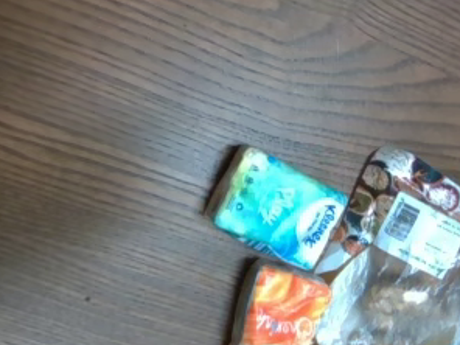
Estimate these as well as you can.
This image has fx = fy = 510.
Measure the width of the white barcode label at 420,236 from the image. In millimetres, please. Just the number.
51
